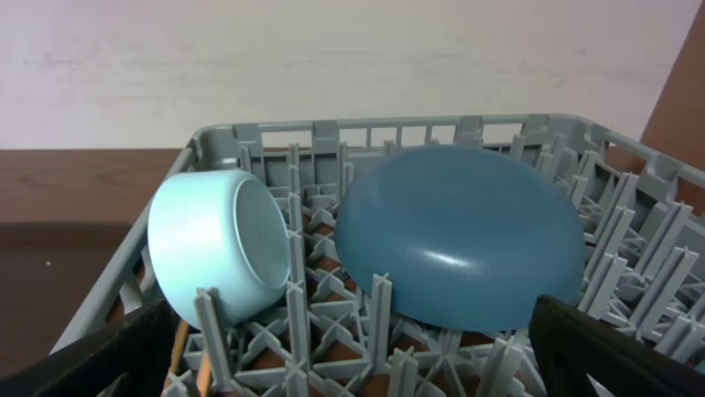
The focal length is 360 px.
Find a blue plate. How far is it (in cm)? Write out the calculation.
Location: (456, 222)
Edges: (337, 222), (584, 254)
Size in pixels = sqrt((584 - 337)^2 + (254 - 222)^2) = 249 px
Actual size ≈ 17.5 cm
Distance from the camera = focal length * actual size / size in pixels = 360 * 17.5 / 249 = 25.3 cm
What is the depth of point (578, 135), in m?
0.448
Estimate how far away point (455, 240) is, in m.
0.228
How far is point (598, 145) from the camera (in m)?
0.425
